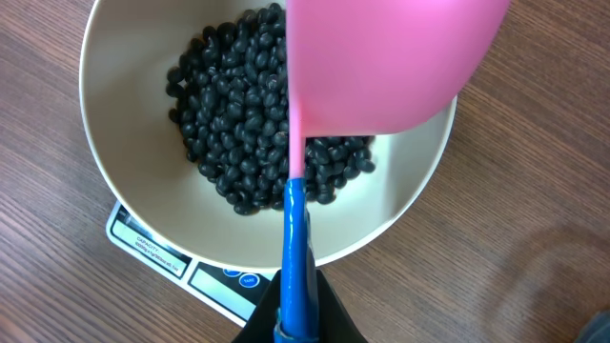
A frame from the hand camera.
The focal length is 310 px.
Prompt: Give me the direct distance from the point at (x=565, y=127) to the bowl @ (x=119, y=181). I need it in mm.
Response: 287 mm.

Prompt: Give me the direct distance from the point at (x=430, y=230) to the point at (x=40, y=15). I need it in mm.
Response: 356 mm.

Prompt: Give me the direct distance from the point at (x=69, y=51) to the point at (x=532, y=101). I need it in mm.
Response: 361 mm.

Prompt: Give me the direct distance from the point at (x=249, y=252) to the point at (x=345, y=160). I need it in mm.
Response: 78 mm.

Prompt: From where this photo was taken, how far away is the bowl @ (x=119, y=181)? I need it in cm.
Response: 14.7 cm.

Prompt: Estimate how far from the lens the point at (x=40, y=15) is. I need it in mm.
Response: 252 mm.

